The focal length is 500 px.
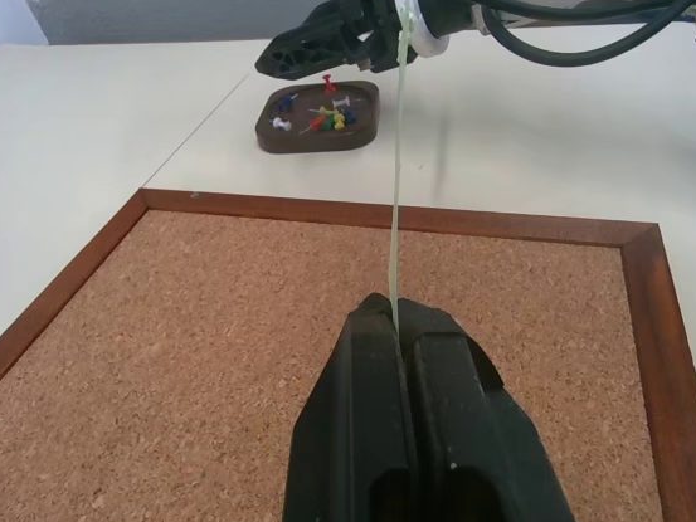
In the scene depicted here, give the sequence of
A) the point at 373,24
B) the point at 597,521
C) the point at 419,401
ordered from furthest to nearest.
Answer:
the point at 373,24
the point at 597,521
the point at 419,401

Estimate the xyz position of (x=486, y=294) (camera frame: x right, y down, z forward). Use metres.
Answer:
(0.061, 0.015, 0.220)

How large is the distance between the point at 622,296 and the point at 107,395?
0.220 metres

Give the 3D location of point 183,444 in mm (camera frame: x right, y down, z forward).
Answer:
(-61, 69, 182)

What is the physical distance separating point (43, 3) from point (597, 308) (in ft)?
2.899

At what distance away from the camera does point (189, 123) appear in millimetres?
420

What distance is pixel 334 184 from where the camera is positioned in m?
0.316

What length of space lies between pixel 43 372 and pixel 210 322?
0.076 meters

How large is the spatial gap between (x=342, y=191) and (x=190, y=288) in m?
0.112

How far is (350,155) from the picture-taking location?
0.344 meters

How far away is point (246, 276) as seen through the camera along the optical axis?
24.8 centimetres

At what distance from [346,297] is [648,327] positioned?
12.6cm

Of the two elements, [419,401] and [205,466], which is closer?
[419,401]

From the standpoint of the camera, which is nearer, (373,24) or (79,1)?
(373,24)

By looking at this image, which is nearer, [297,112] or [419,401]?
[419,401]

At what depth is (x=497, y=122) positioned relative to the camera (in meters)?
0.350

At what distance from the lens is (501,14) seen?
253 mm

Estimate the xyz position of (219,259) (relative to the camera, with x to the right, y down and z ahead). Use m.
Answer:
(-0.067, 0.000, 0.260)

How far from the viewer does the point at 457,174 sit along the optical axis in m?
0.307

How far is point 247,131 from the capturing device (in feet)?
1.289

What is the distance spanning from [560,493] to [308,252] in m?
0.206

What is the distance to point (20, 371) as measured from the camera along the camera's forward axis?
0.219 metres

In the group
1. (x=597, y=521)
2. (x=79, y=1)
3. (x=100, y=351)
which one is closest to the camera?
(x=597, y=521)
